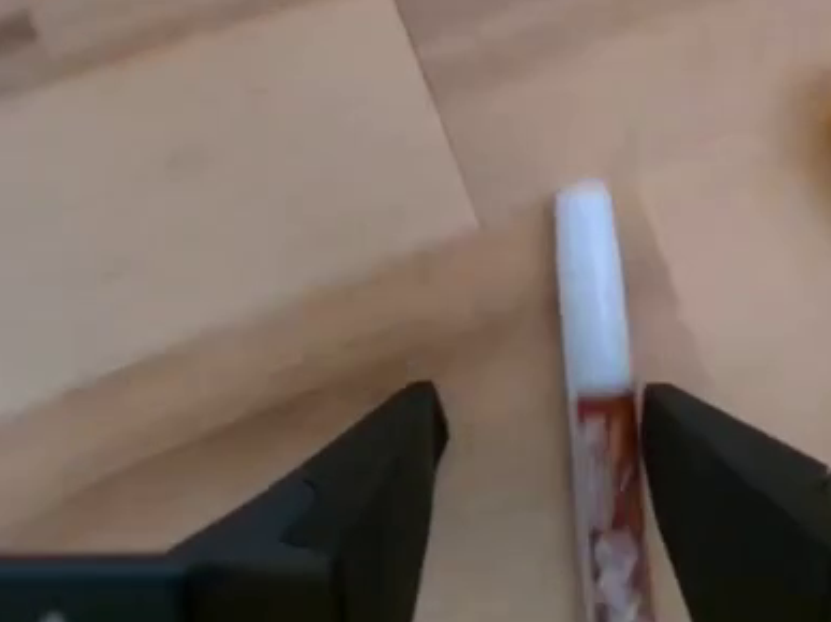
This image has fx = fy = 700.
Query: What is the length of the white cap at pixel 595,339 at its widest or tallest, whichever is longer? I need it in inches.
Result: About 1.2 in, I think.
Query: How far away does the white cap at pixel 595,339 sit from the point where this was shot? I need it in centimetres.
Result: 9.8 cm, roughly.
